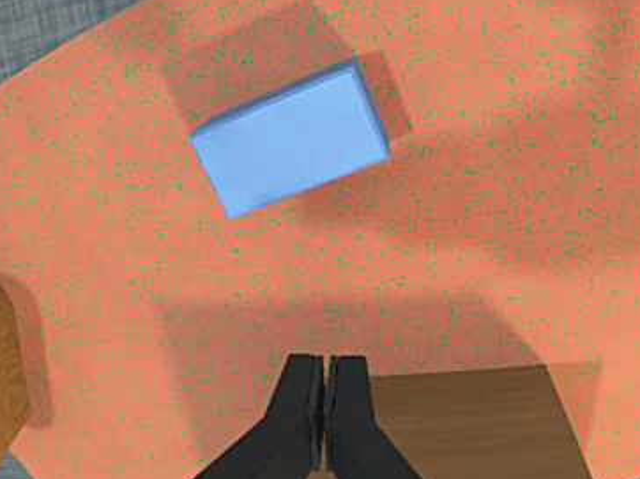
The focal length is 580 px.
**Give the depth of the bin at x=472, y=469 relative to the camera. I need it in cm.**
approx. 17.5 cm

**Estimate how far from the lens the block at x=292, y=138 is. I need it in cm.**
approx. 16.3 cm

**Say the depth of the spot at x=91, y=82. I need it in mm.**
approx. 190 mm

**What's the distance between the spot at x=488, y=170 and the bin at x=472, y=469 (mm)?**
approx. 100 mm

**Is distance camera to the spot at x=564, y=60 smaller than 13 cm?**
no

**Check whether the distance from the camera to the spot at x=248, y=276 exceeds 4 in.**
yes

